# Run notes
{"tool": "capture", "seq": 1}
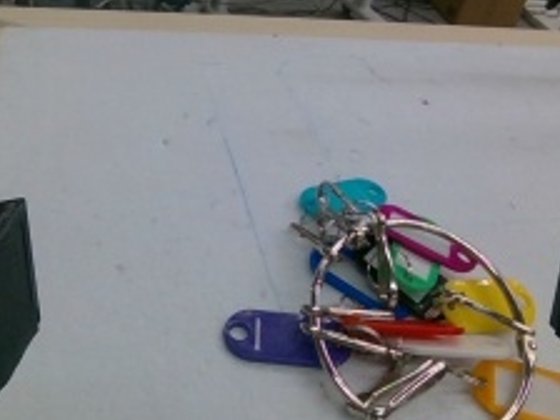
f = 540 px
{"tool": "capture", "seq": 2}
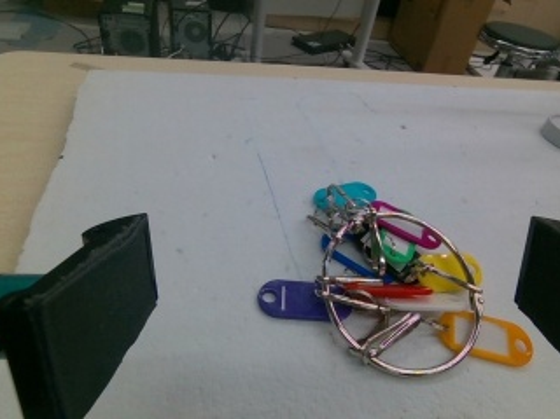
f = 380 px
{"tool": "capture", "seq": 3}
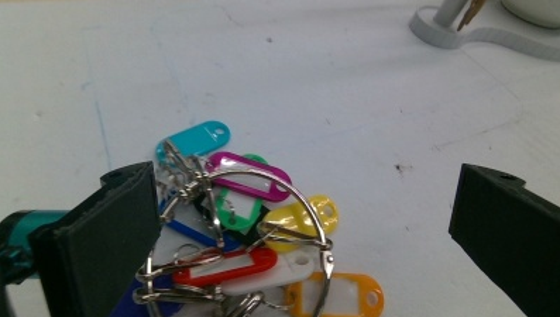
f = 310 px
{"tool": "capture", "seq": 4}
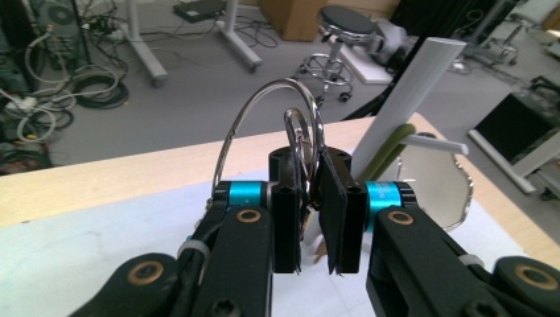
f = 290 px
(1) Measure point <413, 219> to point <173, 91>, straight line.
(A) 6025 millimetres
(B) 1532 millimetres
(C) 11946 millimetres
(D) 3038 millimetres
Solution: B
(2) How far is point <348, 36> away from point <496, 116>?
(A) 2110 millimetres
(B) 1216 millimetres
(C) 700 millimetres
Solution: B
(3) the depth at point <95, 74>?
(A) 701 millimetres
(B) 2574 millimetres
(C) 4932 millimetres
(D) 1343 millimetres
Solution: D
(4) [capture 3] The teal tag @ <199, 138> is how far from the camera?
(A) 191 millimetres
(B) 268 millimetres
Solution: A
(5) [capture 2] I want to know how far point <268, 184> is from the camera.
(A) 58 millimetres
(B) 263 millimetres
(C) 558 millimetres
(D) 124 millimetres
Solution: B
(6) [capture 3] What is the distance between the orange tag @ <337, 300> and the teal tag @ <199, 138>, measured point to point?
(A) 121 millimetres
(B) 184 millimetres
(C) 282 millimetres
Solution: A
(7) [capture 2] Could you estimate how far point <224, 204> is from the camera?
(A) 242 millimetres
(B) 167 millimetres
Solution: A
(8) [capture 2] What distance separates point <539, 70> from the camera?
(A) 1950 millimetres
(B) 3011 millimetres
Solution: A
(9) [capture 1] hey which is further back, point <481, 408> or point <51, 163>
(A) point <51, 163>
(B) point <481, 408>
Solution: A
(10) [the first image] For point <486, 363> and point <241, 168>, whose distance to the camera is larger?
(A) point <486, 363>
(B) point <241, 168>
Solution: B
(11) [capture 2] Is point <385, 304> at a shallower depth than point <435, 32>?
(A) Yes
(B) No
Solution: A
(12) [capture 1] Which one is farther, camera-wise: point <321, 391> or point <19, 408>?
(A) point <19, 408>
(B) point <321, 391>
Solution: B
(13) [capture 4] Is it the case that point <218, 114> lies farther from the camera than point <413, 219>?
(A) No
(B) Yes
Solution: B
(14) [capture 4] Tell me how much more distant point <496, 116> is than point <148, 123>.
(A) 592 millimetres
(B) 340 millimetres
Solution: A
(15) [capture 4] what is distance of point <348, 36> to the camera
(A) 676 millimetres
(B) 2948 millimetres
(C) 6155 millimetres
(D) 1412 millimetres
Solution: D
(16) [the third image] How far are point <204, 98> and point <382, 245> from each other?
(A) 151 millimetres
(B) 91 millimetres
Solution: A
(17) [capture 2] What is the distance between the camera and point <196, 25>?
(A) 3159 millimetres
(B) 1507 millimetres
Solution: B
